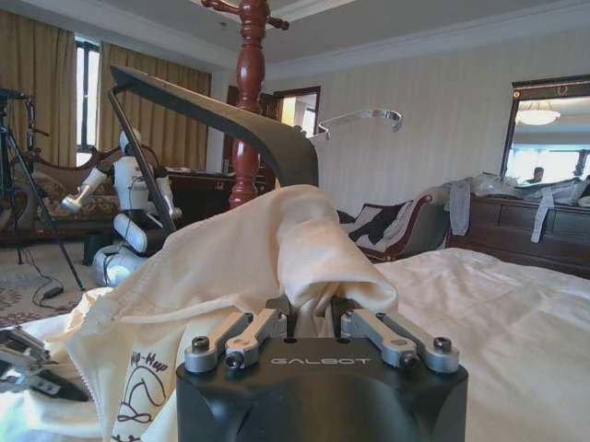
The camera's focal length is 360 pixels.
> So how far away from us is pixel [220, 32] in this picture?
approx. 4.24 m
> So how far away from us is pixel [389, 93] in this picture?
approx. 4.06 m
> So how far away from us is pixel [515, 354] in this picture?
approx. 0.66 m
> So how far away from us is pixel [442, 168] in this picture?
approx. 3.66 m
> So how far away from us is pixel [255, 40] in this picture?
approx. 1.00 m
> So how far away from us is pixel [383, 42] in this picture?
approx. 4.04 m
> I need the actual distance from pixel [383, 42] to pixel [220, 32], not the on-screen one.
approx. 1.90 m
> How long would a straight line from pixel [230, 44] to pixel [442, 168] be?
approx. 3.04 m
